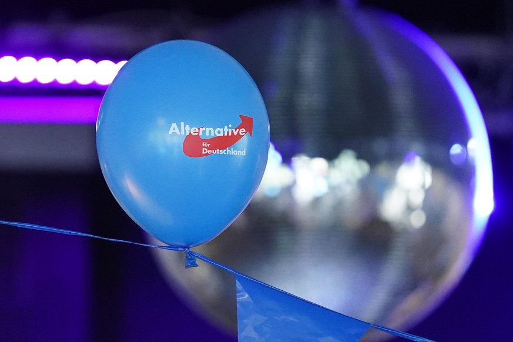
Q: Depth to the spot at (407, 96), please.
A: approx. 1.72 m
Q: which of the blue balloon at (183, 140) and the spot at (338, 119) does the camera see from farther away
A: the spot at (338, 119)
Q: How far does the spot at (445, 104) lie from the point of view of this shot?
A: approx. 1.77 m
